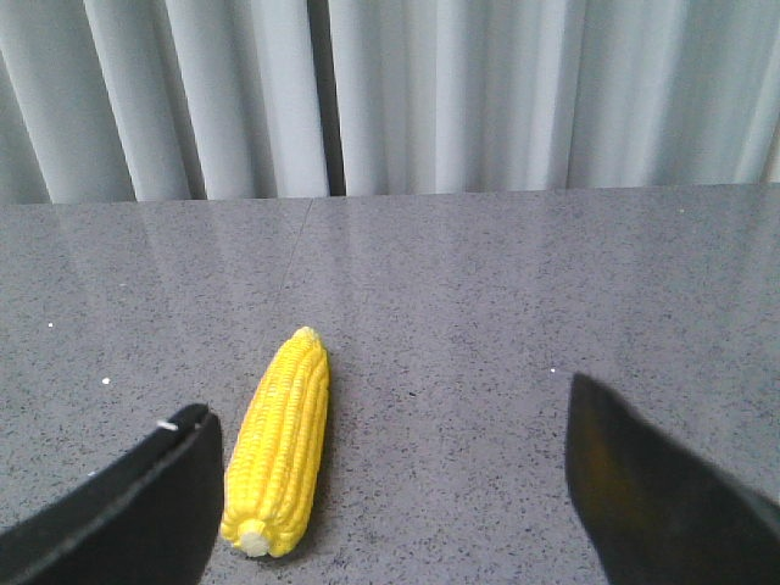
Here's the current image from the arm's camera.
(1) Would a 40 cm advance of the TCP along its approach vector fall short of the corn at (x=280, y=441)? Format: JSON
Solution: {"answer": false}
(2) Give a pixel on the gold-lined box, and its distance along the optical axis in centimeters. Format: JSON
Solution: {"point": null, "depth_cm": null}
